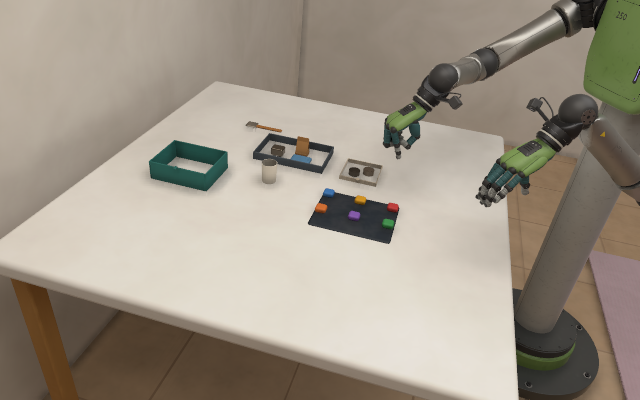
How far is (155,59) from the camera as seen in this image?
5.987 feet

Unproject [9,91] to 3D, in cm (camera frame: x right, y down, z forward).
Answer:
(-76.2, -26.6, 123.7)

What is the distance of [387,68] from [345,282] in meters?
2.62

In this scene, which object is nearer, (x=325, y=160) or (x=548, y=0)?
(x=325, y=160)

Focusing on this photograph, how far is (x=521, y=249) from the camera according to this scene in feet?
8.28

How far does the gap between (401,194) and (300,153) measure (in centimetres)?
34.6

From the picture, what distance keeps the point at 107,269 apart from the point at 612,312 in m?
2.06

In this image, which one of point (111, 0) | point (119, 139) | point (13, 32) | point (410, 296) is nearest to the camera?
point (410, 296)

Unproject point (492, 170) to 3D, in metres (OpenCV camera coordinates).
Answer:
(0.369, -0.063, 1.078)

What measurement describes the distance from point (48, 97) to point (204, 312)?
31.32 inches

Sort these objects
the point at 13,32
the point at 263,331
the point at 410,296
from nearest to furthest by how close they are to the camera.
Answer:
the point at 263,331 < the point at 410,296 < the point at 13,32

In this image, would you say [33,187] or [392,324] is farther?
[33,187]

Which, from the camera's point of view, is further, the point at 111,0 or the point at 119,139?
the point at 119,139

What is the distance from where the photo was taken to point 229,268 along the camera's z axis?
1124 mm

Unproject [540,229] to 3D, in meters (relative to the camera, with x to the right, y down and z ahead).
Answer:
(1.176, 0.157, 2.687)

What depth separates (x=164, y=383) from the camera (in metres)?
1.72

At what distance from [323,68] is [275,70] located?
55.5 centimetres

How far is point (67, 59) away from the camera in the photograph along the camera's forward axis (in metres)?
1.40

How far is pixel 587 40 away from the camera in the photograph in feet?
9.99

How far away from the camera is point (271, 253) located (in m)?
1.18

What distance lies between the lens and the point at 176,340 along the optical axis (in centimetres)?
187.4

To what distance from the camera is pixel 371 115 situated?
188.7cm

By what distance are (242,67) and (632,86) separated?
183.3 cm
